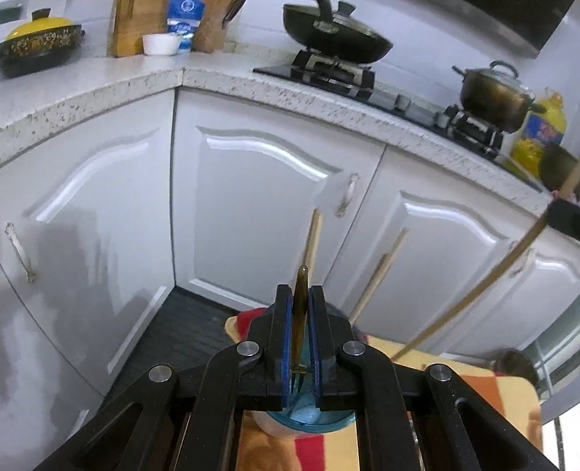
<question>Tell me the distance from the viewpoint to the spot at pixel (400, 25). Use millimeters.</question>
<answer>739</answer>
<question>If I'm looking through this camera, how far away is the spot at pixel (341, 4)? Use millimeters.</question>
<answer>561</answer>
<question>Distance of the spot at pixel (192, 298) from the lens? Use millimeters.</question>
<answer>931</answer>
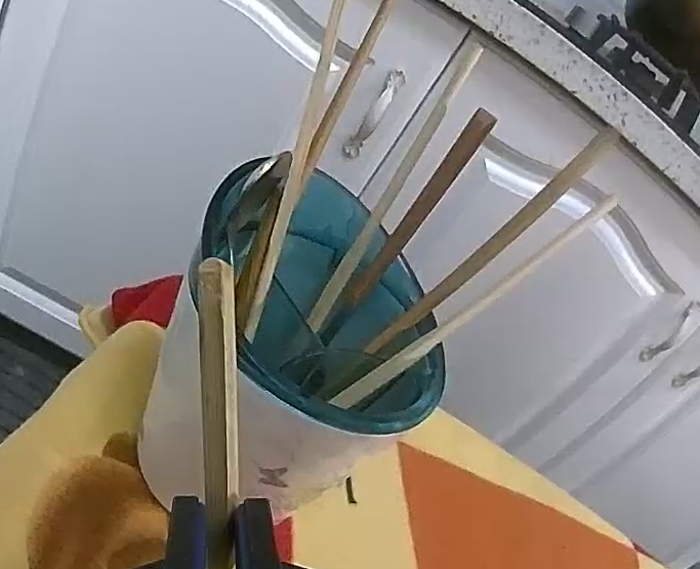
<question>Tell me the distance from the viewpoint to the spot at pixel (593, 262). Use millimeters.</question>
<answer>688</answer>
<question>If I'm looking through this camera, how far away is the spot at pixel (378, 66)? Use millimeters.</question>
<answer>601</answer>
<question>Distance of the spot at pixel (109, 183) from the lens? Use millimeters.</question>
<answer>701</answer>
